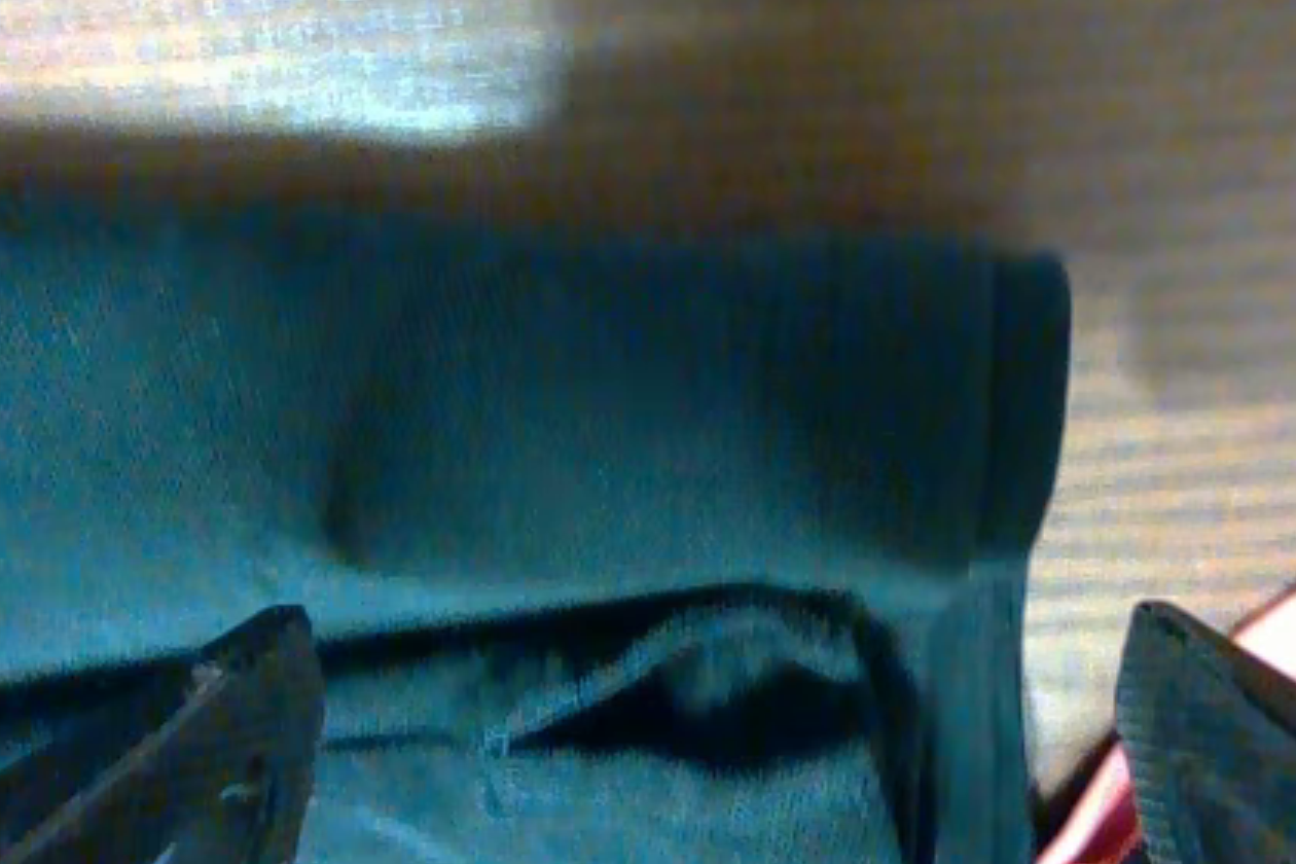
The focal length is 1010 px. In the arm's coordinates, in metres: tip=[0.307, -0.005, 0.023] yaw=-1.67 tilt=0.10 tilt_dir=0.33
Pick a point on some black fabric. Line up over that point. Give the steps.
Black fabric: pixel (631, 479)
Where the gripper would land: (722, 540)
Error right in the picture ≈ -0.011 m
Error up in the picture ≈ 0.008 m
Picture right, in the arm's axes = (cos(yaw), sin(yaw)) = (cos(-1.67), sin(-1.67)) = (-0.099, -0.995)
Picture up, in the arm's axes = (-sin(yaw), cos(yaw)) = (0.995, -0.099)
Move = error right * picture right + error up * picture up = -0.011 * (-0.099, -0.995) + 0.008 * (0.995, -0.099) = (0.009, 0.010) m
Goal = tip + move = (0.307, -0.005) + (0.009, 0.010) = (0.316, 0.005) m
Length of the move = sqrt(0.009^2 + 0.010^2) = 0.013 m
Lined up to begin with (within 0.02 m)? 0.013 < 0.02, so yes
